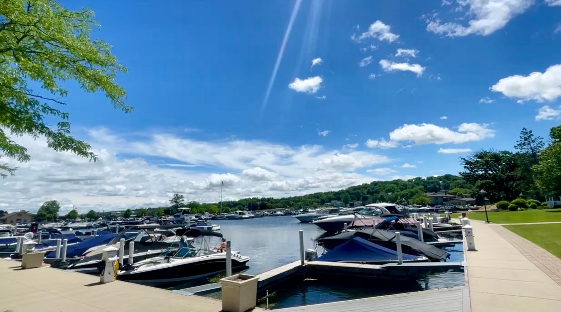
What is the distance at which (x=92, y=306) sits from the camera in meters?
7.01

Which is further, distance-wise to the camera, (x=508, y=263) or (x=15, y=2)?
(x=508, y=263)

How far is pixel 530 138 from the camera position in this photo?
67.9 m

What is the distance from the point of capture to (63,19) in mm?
6547

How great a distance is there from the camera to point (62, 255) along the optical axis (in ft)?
56.7

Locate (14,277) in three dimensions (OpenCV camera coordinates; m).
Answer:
(-9.48, 4.33, 10.95)

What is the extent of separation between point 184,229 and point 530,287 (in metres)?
16.0

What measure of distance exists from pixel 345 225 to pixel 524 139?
65.4 meters

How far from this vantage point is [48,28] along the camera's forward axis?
598cm

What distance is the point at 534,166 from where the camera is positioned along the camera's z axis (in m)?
49.4

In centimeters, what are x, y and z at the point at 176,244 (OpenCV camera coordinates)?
(-658, 560, 1933)

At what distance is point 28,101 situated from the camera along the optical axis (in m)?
6.48

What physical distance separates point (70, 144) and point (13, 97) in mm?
1354

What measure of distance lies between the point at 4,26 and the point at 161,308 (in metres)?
6.36

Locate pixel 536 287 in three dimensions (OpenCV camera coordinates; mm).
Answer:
(6166, 3173, 7383)

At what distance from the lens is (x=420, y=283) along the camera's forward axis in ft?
40.0

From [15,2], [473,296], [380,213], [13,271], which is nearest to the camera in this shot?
[15,2]

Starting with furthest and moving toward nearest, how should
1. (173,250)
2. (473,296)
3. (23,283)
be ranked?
1. (173,250)
2. (23,283)
3. (473,296)

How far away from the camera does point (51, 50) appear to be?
6.49 metres

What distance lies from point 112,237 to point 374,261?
58.1 ft

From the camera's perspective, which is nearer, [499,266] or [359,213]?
[499,266]

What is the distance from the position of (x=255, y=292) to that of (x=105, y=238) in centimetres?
1811
